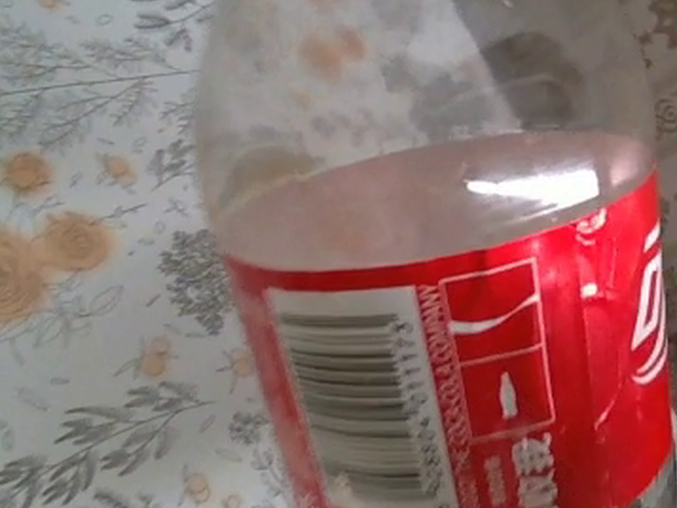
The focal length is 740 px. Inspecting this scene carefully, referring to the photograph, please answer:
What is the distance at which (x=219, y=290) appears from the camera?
0.404 meters

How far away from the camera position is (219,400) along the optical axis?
375mm

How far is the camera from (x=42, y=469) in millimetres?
315

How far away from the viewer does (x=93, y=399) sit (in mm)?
341

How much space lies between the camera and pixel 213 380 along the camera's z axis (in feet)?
1.241

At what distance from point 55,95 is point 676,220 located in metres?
0.527

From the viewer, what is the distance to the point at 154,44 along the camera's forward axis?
45.3cm

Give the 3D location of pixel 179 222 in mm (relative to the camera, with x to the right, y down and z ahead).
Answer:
(-83, -16, 409)

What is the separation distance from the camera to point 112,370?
35.2 cm

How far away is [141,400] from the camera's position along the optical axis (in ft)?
1.156

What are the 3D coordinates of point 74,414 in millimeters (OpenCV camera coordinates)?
(-113, 70, 333)

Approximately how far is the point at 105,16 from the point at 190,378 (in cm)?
21.2

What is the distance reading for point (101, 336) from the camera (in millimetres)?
356

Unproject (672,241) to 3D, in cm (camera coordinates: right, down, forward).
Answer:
(31.6, -1.3, 66.8)
